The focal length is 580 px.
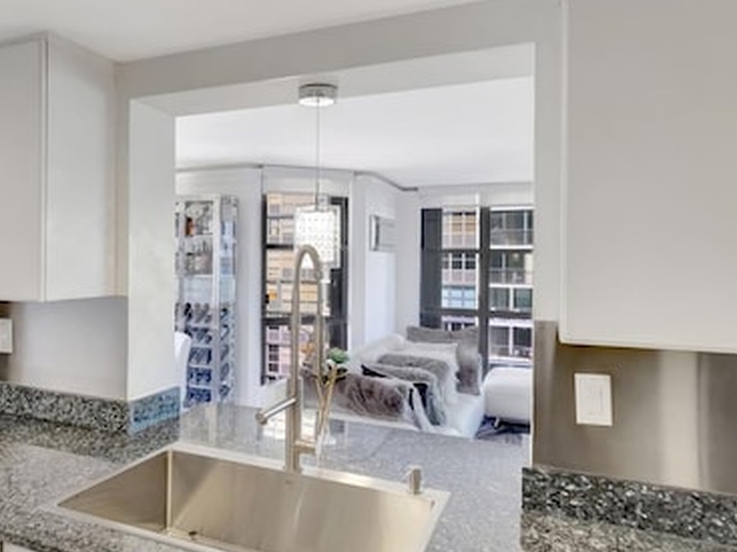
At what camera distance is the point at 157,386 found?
2030mm

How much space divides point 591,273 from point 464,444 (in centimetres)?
91

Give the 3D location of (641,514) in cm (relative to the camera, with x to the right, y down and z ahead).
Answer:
(59, 53, 138)

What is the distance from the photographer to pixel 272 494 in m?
1.59

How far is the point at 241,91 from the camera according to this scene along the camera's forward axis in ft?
6.01

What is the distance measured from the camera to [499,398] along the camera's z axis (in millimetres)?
5254

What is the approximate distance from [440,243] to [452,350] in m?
1.48

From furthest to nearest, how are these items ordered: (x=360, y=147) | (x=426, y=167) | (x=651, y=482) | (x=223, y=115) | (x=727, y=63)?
1. (x=426, y=167)
2. (x=360, y=147)
3. (x=223, y=115)
4. (x=651, y=482)
5. (x=727, y=63)

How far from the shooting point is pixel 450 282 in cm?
684

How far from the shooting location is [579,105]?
47.8 inches

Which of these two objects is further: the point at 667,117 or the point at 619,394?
the point at 619,394

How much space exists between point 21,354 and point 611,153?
203 cm

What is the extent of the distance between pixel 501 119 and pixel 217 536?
112 inches

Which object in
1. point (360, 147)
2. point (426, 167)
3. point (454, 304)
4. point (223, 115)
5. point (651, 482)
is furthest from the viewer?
point (454, 304)

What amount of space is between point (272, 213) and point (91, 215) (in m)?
3.18

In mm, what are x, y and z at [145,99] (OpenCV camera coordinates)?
(-772, -608, 1899)

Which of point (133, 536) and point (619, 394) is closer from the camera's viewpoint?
point (133, 536)

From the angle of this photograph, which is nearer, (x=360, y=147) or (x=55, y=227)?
(x=55, y=227)

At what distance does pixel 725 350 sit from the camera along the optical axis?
115 centimetres

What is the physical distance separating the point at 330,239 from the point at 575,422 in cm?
224

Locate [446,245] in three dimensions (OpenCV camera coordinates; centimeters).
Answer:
(85, -34, 684)

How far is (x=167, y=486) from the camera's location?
1681 millimetres

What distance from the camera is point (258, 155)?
4.49m
